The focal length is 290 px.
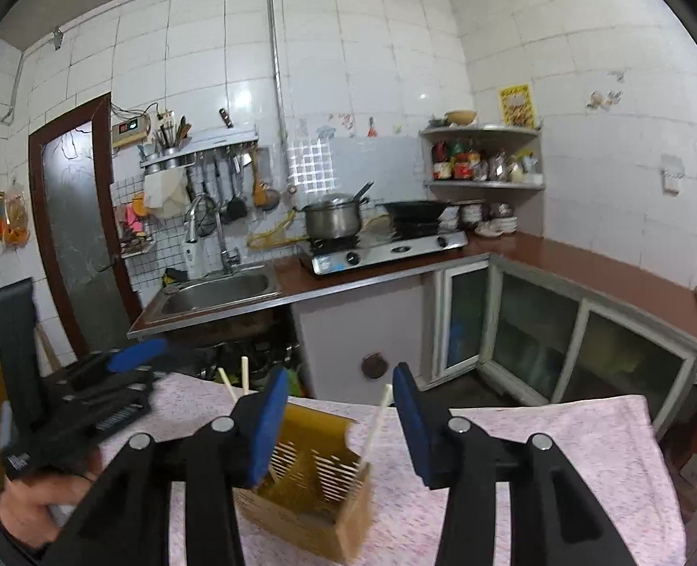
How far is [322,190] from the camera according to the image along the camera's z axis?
146.5cm

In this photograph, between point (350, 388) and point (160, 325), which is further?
point (350, 388)

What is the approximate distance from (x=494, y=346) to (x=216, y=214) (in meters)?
1.51

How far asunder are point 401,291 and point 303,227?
63.4 cm

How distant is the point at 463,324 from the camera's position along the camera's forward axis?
1327mm

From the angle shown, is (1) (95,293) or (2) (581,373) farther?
(1) (95,293)

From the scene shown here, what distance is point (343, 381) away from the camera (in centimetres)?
122.4

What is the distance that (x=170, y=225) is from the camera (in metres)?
1.24

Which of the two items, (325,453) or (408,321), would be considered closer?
(325,453)

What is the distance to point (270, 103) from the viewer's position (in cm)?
124.1

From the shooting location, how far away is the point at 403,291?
1198mm

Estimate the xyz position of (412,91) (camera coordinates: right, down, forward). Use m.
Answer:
(0.399, -1.181, 1.472)

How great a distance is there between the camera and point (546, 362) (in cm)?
102.4

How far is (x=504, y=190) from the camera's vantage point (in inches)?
62.51

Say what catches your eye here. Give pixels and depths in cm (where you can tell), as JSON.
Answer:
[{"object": "chopstick", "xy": [378, 423]}, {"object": "holder", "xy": [319, 474], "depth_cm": 26.3}]

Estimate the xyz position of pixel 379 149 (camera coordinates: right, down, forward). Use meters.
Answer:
(0.180, -0.756, 1.517)

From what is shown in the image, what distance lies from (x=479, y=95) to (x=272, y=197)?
5.170 ft

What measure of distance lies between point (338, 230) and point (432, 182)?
0.81 meters
